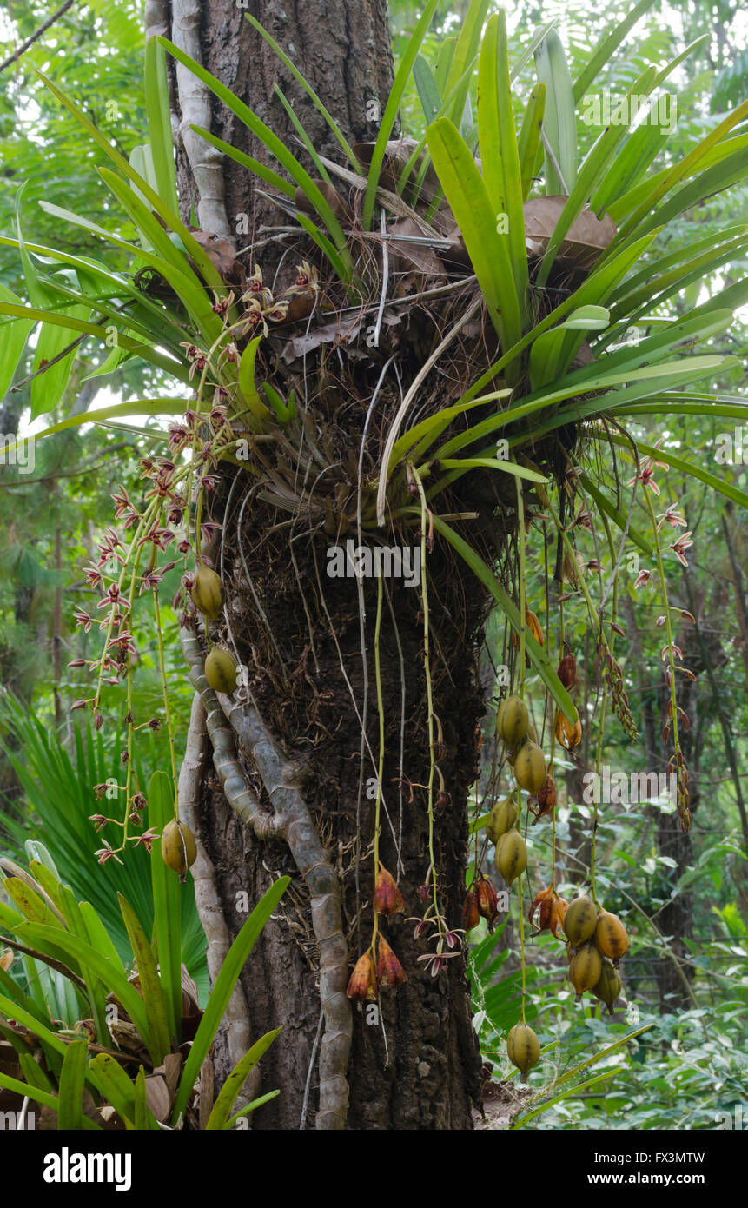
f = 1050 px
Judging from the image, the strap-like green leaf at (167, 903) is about 30cm long.
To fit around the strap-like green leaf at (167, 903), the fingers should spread 3cm.
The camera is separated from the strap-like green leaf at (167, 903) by 114cm.
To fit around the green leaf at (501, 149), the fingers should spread 3cm.
